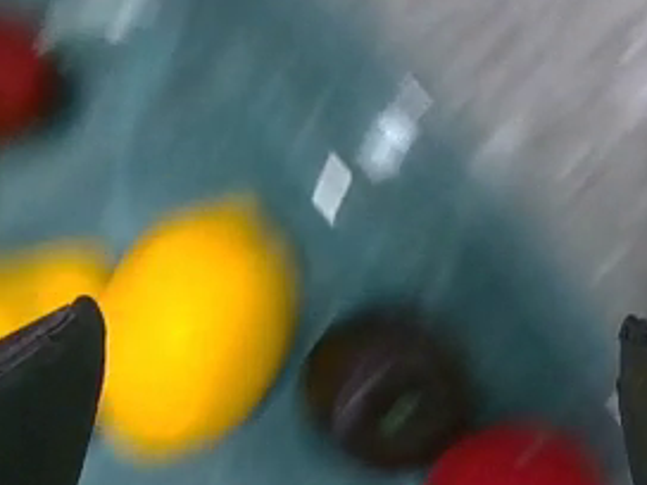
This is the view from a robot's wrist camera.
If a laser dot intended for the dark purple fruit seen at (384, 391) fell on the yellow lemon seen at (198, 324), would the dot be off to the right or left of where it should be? left
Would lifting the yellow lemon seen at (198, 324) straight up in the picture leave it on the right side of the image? no
